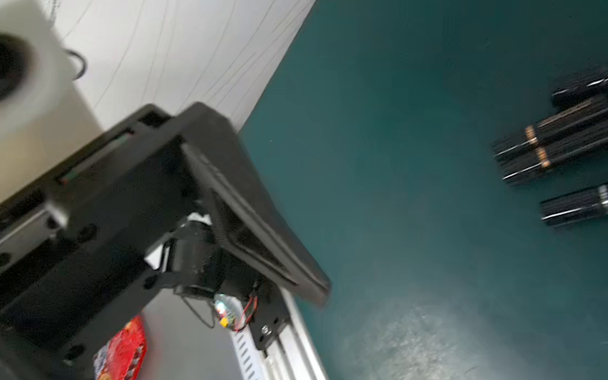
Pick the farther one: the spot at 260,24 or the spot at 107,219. the spot at 260,24
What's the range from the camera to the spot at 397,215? 15.5 inches
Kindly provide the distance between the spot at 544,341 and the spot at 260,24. 22.7 inches
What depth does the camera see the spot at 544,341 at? 10.6 inches
